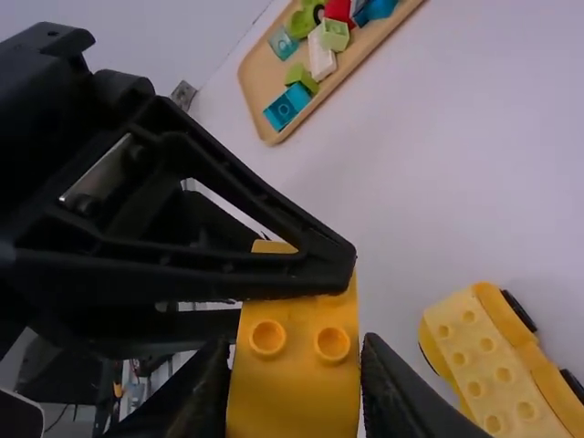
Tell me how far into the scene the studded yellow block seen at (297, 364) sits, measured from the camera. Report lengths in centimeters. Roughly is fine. 8 centimeters
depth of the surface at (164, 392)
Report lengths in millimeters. 64 millimeters
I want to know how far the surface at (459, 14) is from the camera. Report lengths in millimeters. 340 millimeters
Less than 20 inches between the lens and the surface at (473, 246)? Yes
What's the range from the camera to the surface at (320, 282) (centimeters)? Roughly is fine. 9 centimeters
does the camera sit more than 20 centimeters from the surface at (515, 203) Yes
